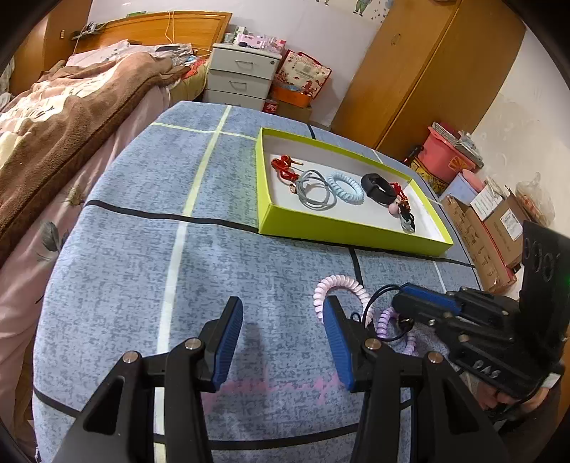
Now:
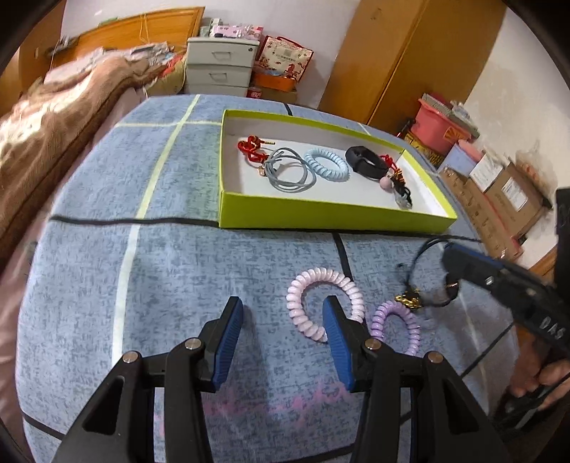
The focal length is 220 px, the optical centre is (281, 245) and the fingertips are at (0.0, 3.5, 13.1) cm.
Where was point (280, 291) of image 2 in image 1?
[308, 291]
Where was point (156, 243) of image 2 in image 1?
[204, 240]
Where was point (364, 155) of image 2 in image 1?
[377, 182]
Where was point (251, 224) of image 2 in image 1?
[286, 234]
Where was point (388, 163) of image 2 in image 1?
[397, 190]
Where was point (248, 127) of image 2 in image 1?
[279, 146]
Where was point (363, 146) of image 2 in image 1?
[377, 173]
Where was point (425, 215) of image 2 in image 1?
[425, 239]
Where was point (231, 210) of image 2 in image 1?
[272, 220]
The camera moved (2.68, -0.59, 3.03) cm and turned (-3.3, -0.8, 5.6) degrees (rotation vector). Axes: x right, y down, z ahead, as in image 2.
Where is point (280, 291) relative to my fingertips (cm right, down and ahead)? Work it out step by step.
Match in image 1: (308, 291)
Lens distortion: small
Corrected for the turn = (308, 291) rotated by (3.3, 0.8, -5.6) degrees = (315, 275)
Shift in x = 315 - 280 = 35 px
Pixels from centre = 315 - 281 = 34 px
Depth = (focal length · move right - pixels from centre · move ahead) / shift = (220 · 2.68 - 34 · 3.03) / 35 = (589.6 - 103.02) / 35 = 486.58 / 35 = 13.9 cm
Right of the camera = (x - centre x) · depth / focal length = (280 - 281) · 13.9 / 220 = -0.1 cm
Down from the camera = (y - centre y) · depth / focal length = (291 - 245) · 13.9 / 220 = 2.9 cm
Offset = (right, down, depth) - fingertips = (-0.1, 2.9, 13.9) - (0.0, 3.5, 13.1) = (-0.1, -0.6, 0.8) cm
Between the fingers? maybe
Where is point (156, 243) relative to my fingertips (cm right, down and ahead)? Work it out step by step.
Match in image 1: (204, 240)
Lens distortion: too large to triangulate
Estimated depth ≈ 13.2 cm
Right of the camera ≈ -8.5 cm
Down from the camera ≈ -0.2 cm
Offset = (right, down, depth) - fingertips = (-8.5, -0.2, 13.2) - (0.0, 3.5, 13.1) = (-8.5, -3.7, 0.1) cm
Between the fingers? no
